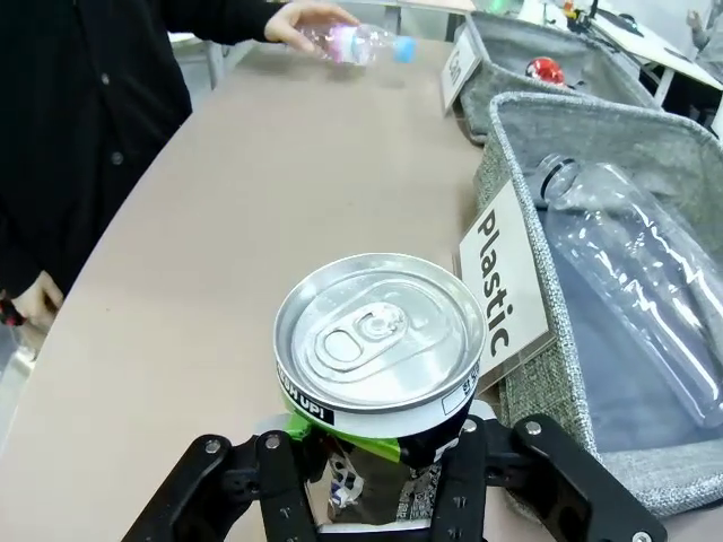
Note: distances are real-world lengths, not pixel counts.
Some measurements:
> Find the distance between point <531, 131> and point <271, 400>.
Roughly 0.277 metres.
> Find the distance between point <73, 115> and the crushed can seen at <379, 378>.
Roughly 0.401 metres.
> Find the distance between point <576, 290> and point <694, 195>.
Roughly 0.172 metres.
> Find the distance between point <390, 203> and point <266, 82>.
Roughly 0.281 metres.
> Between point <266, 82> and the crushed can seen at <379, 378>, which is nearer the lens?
The crushed can seen at <379, 378>.
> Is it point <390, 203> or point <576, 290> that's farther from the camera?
Point <390, 203>.
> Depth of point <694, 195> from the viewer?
Roughly 0.285 metres.
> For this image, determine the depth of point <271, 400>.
Roughly 0.222 metres.
